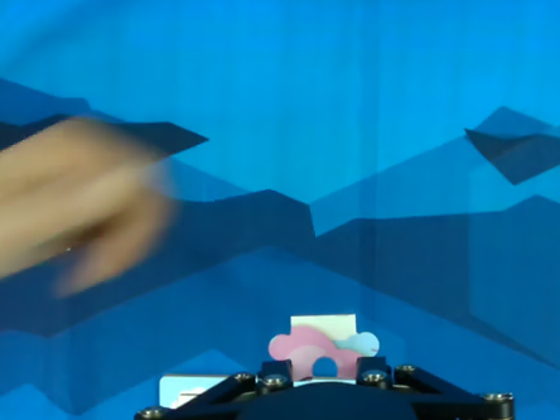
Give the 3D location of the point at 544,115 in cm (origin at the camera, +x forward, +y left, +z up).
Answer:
(39.3, -18.8, 6.7)

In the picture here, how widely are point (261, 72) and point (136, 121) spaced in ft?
0.31

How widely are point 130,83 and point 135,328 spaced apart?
17.5 cm

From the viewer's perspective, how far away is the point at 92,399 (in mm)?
429

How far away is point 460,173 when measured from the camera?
0.40 meters

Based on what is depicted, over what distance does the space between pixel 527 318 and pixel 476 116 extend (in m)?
0.15

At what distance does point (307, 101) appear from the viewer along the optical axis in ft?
1.33

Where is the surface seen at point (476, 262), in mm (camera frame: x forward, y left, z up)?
(402, -142, -38)

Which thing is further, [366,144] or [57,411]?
[57,411]

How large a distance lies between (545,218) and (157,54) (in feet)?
0.98

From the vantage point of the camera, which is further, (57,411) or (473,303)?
(57,411)

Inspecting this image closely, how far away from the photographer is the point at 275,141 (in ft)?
1.34

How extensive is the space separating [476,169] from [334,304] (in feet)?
0.46

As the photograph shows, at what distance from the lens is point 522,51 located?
392 mm

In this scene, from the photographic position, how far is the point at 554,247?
0.40 meters

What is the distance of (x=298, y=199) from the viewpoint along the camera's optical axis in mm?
410

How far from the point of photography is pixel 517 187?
1.302 feet

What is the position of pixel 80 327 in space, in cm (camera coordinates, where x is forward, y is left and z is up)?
(42.7, 14.4, -8.5)

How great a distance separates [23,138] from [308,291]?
0.755 ft

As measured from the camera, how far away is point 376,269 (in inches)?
16.05

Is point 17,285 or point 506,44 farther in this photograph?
point 17,285
